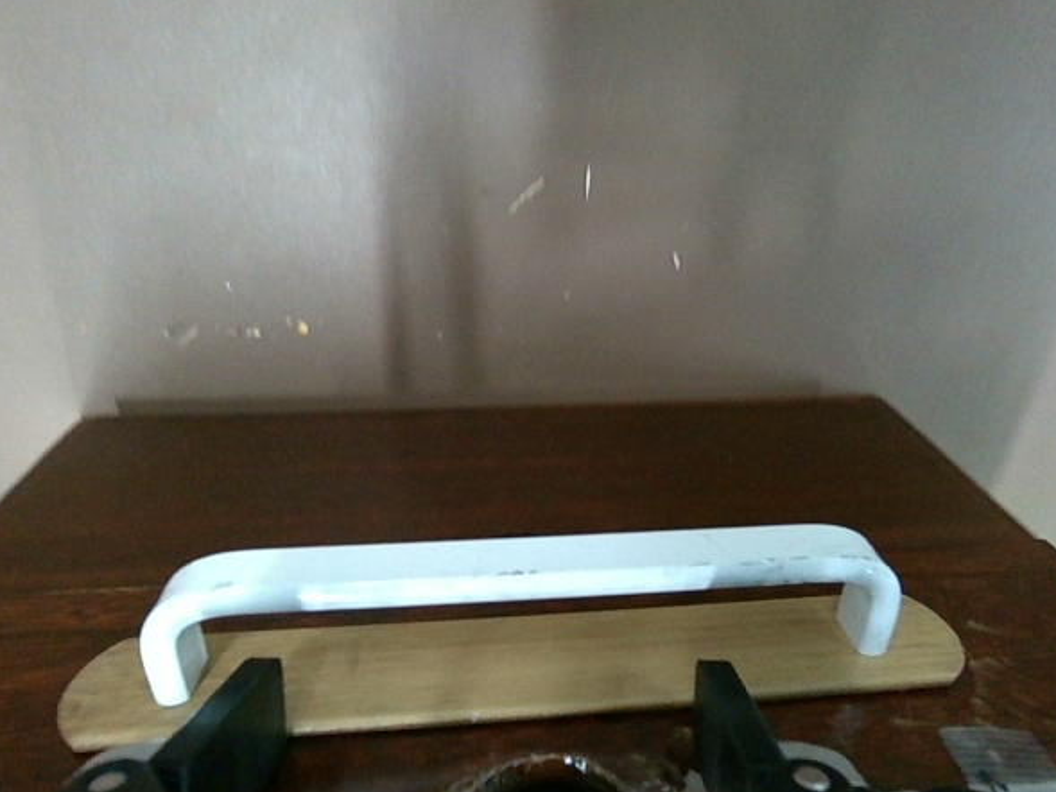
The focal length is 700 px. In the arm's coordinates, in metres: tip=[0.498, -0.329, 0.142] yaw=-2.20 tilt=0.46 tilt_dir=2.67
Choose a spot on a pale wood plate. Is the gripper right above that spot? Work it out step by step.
Pale wood plate: at (495, 669)
Spot straight below the gripper: (492, 678)
Offset right in the image ≈ 0.001 m
Offset up in the image ≈ 0.001 m
Image right, in the arm's axes = (cos(yaw), sin(yaw)) = (cos(-2.20), sin(-2.20)) = (-0.589, -0.808)
Image up, in the arm's axes = (-sin(yaw), cos(yaw)) = (0.808, -0.589)
Move = offset right × image right + offset up × image up = 0.001 × (-0.589, -0.808) + 0.001 × (0.808, -0.589) = (0.000, -0.001) m
Target = tip + move = (0.498, -0.329) + (0.000, -0.001) = (0.498, -0.330) m
Length of the move = √(0.000² + (-0.001)²) = 0.001 m
Lined up (within 0.02 m)? 0.001 < 0.02, so yes
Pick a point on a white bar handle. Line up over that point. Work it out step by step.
White bar handle: at (533, 565)
Spot straight below the gripper: (492, 678)
Offset right in the image ≈ 0.011 m
Offset up in the image ≈ 0.031 m
Image right, in the arm's axes = (cos(yaw), sin(yaw)) = (cos(-2.20), sin(-2.20)) = (-0.589, -0.808)
Image up, in the arm's axes = (-sin(yaw), cos(yaw)) = (0.808, -0.589)
Move = offset right × image right + offset up × image up = 0.011 × (-0.589, -0.808) + 0.031 × (0.808, -0.589) = (0.019, -0.027) m
Target = tip + move = (0.498, -0.329) + (0.019, -0.027) = (0.517, -0.356) m
Length of the move = √(0.019² + (-0.027)²) = 0.033 m
Lined up before the move (within 0.02 m)? 0.033 ≥ 0.02, so no
